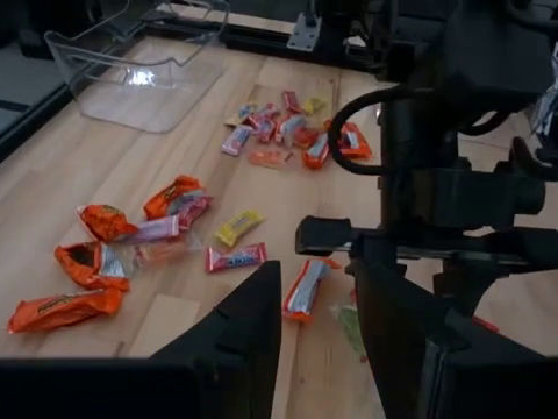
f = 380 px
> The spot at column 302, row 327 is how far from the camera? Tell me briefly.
Looks like 34.0 cm.
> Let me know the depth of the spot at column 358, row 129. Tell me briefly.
55.1 cm, roughly.
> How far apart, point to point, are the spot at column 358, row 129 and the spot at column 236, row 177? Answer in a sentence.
My estimate is 20.2 cm.
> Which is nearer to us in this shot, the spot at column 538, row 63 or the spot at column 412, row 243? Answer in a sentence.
The spot at column 538, row 63 sits closer.
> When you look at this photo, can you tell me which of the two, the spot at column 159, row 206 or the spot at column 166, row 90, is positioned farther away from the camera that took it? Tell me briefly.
The spot at column 166, row 90, I'd say.
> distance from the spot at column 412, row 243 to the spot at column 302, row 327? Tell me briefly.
~13.6 cm
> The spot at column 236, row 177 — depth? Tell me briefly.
Around 47.2 cm.
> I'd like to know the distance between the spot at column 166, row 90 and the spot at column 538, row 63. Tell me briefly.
Approximately 52.4 cm.
